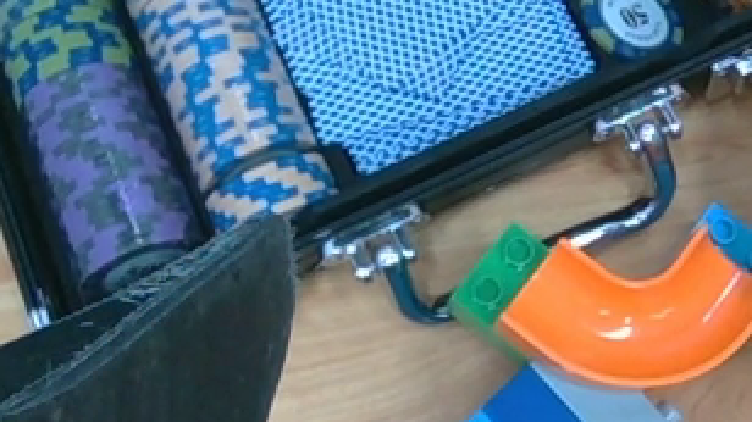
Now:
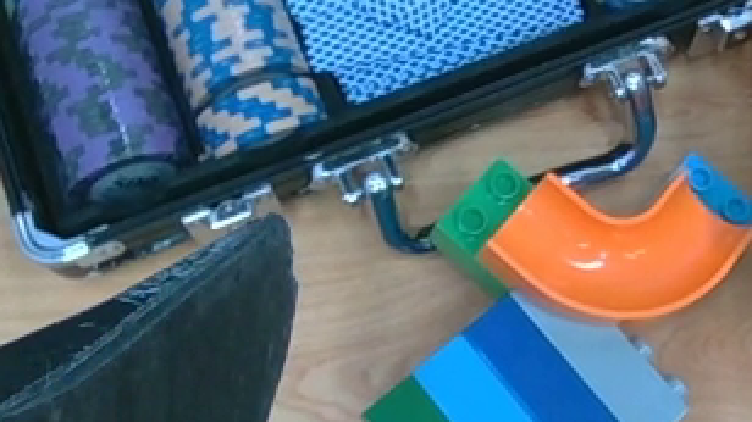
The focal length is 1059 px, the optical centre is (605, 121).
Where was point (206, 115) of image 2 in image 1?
[213, 199]
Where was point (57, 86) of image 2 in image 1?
[65, 179]
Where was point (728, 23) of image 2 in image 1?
[744, 66]
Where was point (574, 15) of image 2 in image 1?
[586, 67]
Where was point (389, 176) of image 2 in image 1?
[401, 250]
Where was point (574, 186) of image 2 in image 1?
[592, 247]
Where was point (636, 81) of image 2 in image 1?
[650, 133]
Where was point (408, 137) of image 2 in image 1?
[420, 208]
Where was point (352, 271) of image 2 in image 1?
[372, 344]
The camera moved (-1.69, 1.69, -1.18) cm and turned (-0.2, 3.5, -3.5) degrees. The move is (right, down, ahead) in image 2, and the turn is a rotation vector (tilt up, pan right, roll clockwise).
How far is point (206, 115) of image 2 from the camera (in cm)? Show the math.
In image 1: (213, 199)
Lens distortion: small
Without the rotation = (213, 199) rotated by (0.2, -3.5, 3.5) degrees = (134, 171)
Parallax in x = 134 - 206 = -72 px
Pixels from centre = 134 - 605 = -471 px
Depth = (focal length * move right - pixels from centre * move ahead) / parallax = (1059 * (-1.69) - (-471) * (-1.18)) / (-72) = (-1789.71 - 555.78) / (-72) = -2345.49 / (-72) = 32.6 cm
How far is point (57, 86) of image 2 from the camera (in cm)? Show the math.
In image 1: (65, 179)
Lens distortion: small
Without the rotation = (65, 179) rotated by (0.2, -3.5, 3.5) degrees = (-22, 141)
Parallax in x = -22 - 57 = -79 px
Pixels from centre = -22 - 605 = -627 px
Depth = (focal length * move right - pixels from centre * move ahead) / parallax = (1059 * (-1.69) - (-627) * (-1.18)) / (-79) = (-1789.71 - 739.86) / (-79) = -2529.57 / (-79) = 32.0 cm
